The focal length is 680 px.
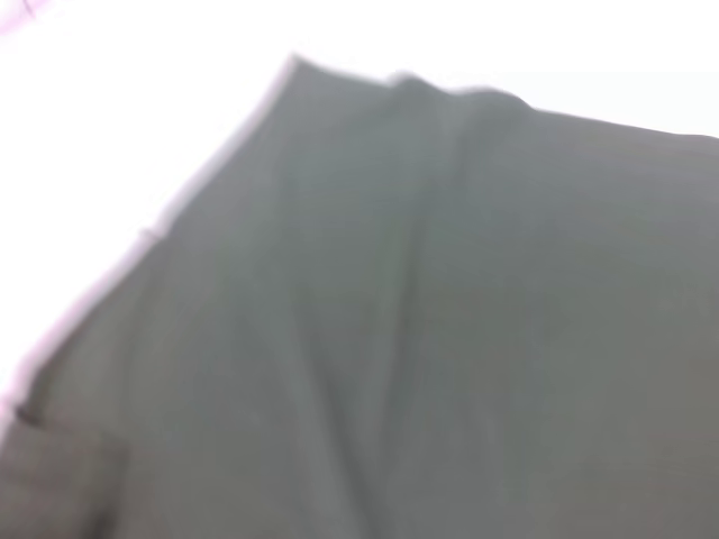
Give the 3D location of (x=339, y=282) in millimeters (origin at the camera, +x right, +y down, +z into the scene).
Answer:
(-19, 8, 471)

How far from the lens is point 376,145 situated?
0.557 meters

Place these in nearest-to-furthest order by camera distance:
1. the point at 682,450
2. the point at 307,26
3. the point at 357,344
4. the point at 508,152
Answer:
the point at 682,450 < the point at 357,344 < the point at 508,152 < the point at 307,26

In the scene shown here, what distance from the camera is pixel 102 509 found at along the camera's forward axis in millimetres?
411

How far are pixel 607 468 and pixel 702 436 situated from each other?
0.176 feet

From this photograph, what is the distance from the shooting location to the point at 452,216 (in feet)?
1.621

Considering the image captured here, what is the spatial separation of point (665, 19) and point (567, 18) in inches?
3.31

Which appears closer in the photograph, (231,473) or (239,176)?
(231,473)

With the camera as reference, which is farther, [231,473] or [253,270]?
[253,270]

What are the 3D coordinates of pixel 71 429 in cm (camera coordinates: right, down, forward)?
(-19.3, 10.3, 44.8)

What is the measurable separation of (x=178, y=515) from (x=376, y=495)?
0.386ft

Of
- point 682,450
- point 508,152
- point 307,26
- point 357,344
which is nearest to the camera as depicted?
point 682,450

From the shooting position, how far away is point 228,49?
681 mm

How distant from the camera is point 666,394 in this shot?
1.248ft

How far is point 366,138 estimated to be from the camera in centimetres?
56.4

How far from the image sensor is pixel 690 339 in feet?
1.313

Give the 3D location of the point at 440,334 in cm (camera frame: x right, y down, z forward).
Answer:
(4.7, 4.0, 43.0)

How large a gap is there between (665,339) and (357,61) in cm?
38.0

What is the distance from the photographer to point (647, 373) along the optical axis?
39.0 centimetres

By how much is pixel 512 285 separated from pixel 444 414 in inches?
4.06

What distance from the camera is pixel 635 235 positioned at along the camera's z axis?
457mm

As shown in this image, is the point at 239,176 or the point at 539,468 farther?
the point at 239,176

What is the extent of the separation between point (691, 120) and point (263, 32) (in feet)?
1.347
